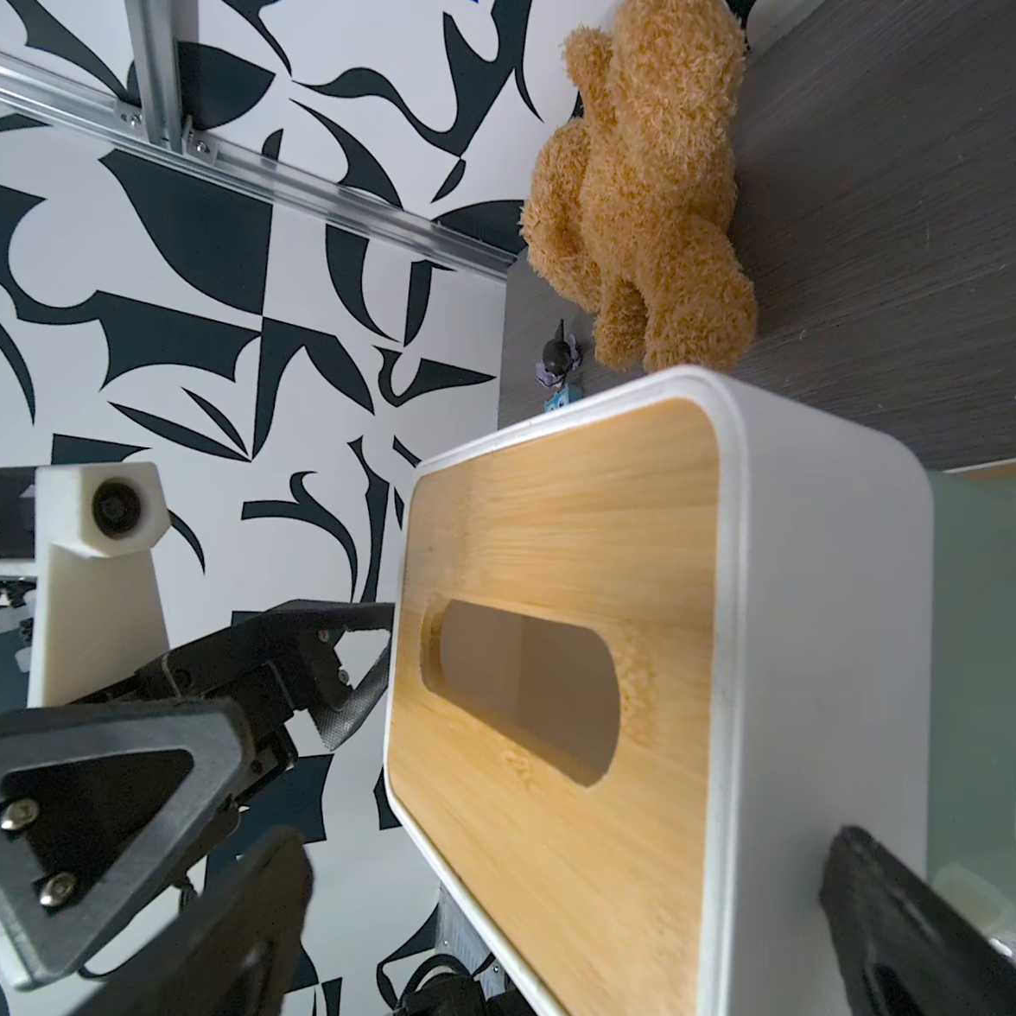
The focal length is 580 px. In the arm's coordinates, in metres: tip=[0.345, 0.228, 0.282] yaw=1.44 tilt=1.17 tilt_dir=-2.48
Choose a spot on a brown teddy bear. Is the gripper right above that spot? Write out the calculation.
Brown teddy bear: pixel (630, 206)
Spot straight below the gripper: (642, 844)
Offset right in the picture ≈ -0.198 m
Offset up in the picture ≈ 0.336 m
Picture right, in the arm's axes = (cos(yaw), sin(yaw)) = (cos(1.44), sin(1.44)) = (0.130, 0.991)
Picture up, in the arm's axes = (-sin(yaw), cos(yaw)) = (-0.991, 0.130)
Move = offset right × picture right + offset up × picture up = -0.198 × (0.130, 0.991) + 0.336 × (-0.991, 0.130) = (-0.359, -0.153) m
Target = tip + move = (0.345, 0.228) + (-0.359, -0.153) = (-0.014, 0.075) m
Distance to move = √((-0.359)² + (-0.153)²) = 0.390 m
Lined up (within 0.02 m)? 0.390 ≥ 0.02, so no
